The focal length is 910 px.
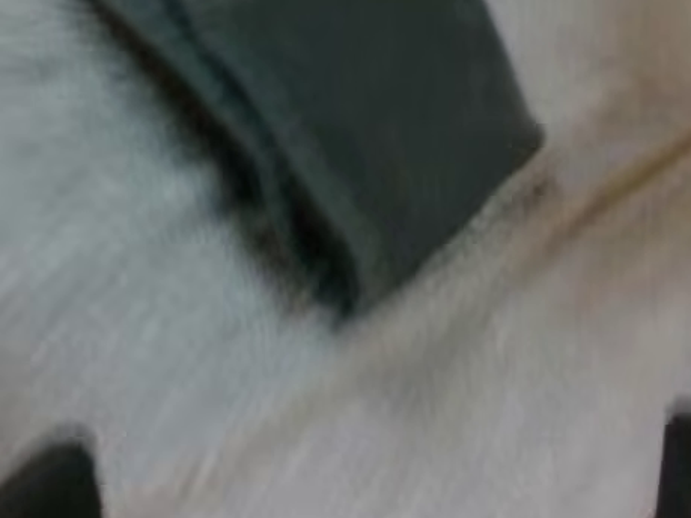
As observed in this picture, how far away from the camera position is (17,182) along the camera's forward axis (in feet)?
0.864

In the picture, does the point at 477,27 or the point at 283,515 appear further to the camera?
the point at 477,27

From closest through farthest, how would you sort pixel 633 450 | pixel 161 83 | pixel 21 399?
pixel 21 399 < pixel 161 83 < pixel 633 450

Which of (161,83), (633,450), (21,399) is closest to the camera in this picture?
(21,399)

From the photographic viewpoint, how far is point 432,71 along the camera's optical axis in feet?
1.250

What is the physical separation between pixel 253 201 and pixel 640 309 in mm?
205

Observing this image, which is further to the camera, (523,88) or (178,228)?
(523,88)

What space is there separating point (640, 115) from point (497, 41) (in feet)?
0.332

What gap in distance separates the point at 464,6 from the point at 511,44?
3.2cm

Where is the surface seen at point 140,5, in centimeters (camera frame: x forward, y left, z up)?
(30.3, 6.8, 8.4)

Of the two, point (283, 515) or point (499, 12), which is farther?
point (499, 12)

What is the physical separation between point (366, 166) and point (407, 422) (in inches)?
3.75

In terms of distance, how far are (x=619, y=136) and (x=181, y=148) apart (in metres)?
0.244

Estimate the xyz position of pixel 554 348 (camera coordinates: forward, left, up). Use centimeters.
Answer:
(38.0, -8.6, -3.7)

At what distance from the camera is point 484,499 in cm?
33.4

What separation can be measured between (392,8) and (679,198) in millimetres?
190

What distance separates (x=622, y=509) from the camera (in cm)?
37.6

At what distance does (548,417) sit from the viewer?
0.366m

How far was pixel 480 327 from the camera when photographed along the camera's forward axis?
1.172 feet

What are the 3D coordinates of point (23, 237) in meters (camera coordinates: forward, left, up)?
(0.259, 0.091, 0.006)

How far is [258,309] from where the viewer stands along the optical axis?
0.299m

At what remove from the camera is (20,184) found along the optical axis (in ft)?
0.864

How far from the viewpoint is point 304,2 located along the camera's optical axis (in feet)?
1.139
